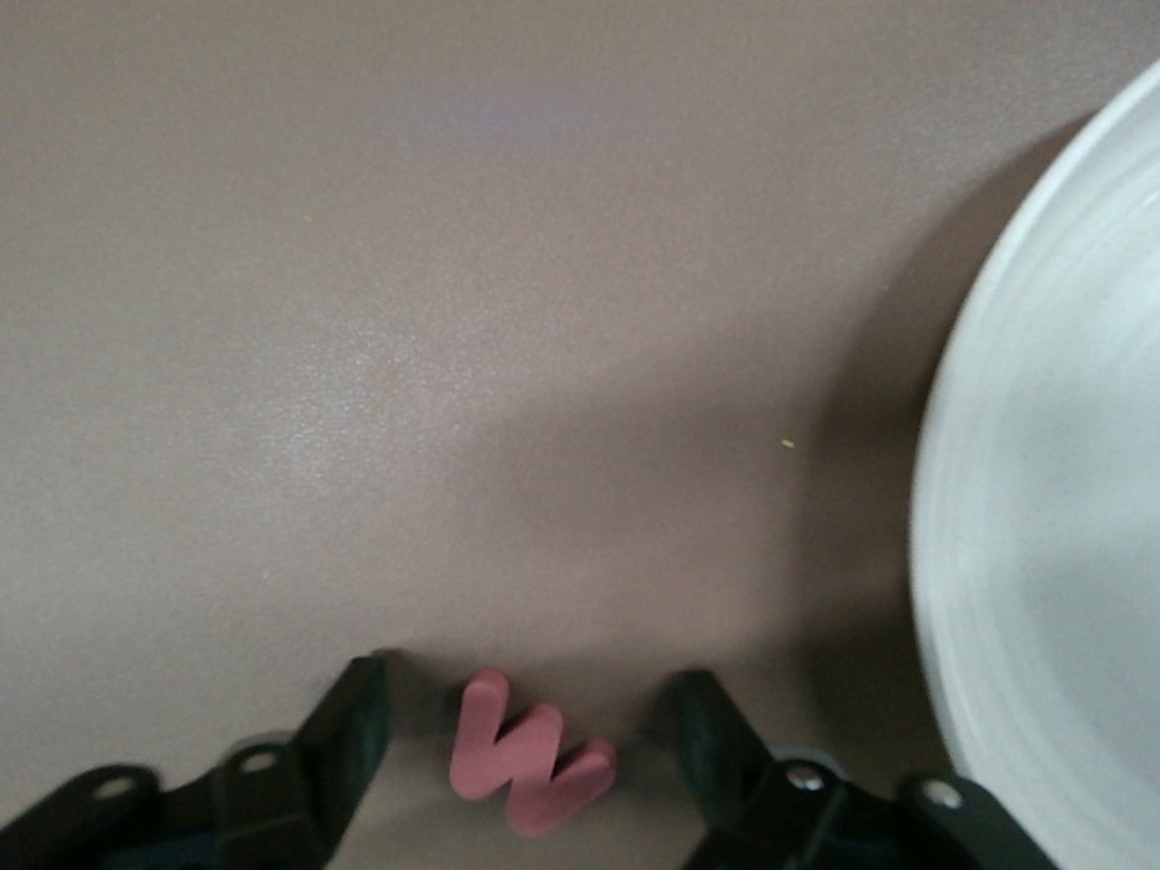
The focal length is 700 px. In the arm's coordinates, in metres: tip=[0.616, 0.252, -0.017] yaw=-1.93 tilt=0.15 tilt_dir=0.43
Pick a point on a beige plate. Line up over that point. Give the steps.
Beige plate: pixel (1063, 544)
Spot straight below the gripper: (538, 693)
Gap right in the image ~ 0.105 m
Gap up in the image ~ 0.038 m
Image right, in the arm's axes = (cos(yaw), sin(yaw)) = (cos(-1.93), sin(-1.93)) = (-0.352, -0.936)
Image up, in the arm's axes = (-sin(yaw), cos(yaw)) = (0.936, -0.352)
Move = gap right * image right + gap up * image up = 0.105 * (-0.352, -0.936) + 0.038 * (0.936, -0.352) = (-0.001, -0.112) m
Goal = tip + move = (0.616, 0.252) + (-0.001, -0.112) = (0.615, 0.140) m
Length of the move = sqrt((-0.001)**2 + (-0.112)**2) = 0.112 m
Lined up before the move (within 0.02 m)? 0.112 >= 0.02, so no
